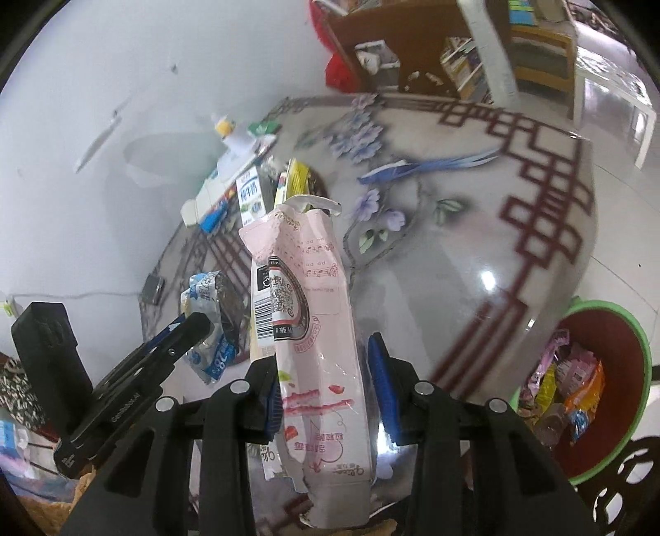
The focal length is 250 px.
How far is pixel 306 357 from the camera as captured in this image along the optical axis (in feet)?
0.301

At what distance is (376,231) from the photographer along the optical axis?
0.310 m

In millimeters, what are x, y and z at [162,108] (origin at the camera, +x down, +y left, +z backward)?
(-526, 517, -520)

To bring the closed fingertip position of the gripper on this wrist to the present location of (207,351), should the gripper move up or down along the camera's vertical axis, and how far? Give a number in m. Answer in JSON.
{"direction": "down", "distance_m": 0.022}

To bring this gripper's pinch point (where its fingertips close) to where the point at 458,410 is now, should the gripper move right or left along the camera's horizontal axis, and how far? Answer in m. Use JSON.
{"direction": "right", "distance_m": 0.040}

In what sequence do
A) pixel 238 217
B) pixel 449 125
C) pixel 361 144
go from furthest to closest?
pixel 238 217
pixel 361 144
pixel 449 125

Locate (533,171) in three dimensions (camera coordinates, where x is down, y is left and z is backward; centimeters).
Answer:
(-13.2, -25.0, -21.6)

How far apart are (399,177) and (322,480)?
1.127 ft

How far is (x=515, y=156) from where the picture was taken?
235mm

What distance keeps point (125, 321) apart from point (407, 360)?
3.300ft

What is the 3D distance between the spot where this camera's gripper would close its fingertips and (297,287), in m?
0.041

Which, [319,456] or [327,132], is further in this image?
[327,132]

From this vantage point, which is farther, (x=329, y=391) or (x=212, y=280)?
(x=212, y=280)

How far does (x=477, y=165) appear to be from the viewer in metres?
0.263

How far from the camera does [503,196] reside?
23.1cm

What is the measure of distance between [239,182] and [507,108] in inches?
19.23

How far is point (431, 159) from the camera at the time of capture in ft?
0.999

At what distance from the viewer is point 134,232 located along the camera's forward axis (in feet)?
2.180

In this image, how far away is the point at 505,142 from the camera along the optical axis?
0.246 metres

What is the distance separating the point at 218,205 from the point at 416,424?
62.5 cm

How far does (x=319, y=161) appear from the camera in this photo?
0.436 metres

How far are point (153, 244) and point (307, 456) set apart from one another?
916mm

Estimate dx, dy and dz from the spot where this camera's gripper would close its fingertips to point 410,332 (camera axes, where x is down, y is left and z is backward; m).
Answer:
(0.018, -0.079, -0.112)

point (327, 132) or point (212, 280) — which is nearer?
point (212, 280)

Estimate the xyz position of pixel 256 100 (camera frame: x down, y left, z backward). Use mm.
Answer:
(-621, 257, -699)

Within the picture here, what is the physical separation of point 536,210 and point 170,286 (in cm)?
78.1

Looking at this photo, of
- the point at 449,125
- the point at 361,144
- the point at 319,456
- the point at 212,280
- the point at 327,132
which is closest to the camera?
the point at 319,456
